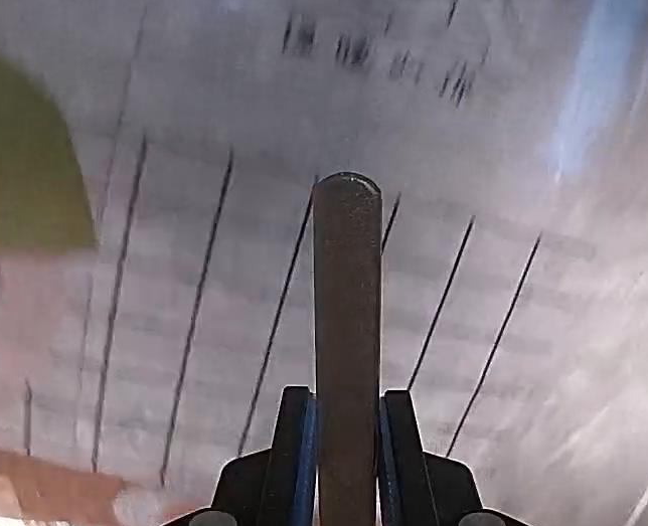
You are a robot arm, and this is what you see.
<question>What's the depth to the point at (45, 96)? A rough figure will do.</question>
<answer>I'd estimate 0.26 m.</answer>
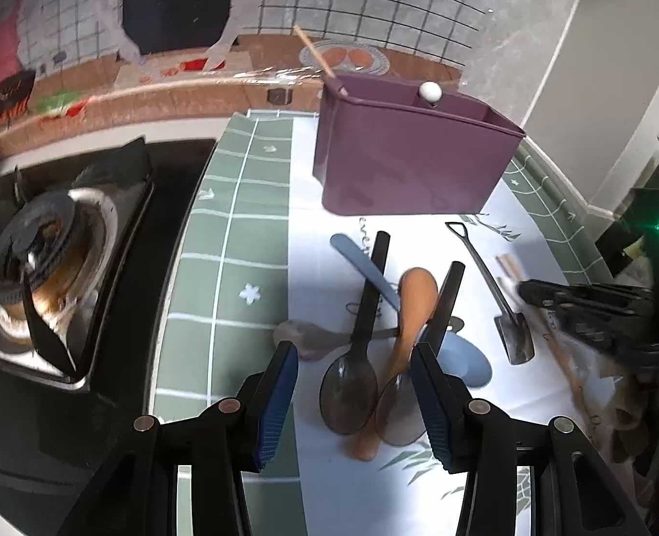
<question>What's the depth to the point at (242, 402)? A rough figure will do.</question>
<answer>I'd estimate 0.08 m.</answer>
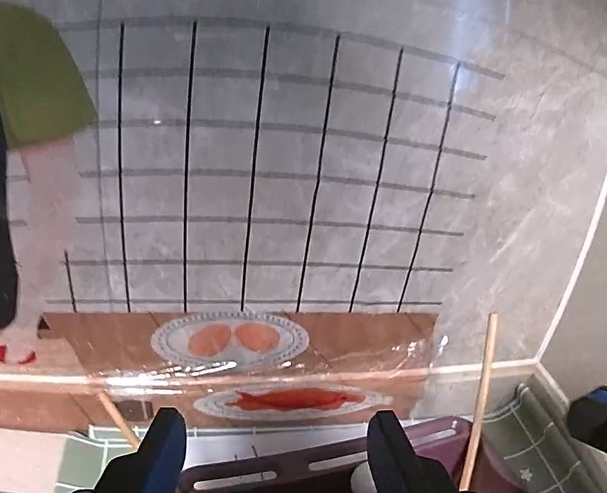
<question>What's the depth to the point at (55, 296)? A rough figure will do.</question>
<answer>I'd estimate 0.27 m.</answer>
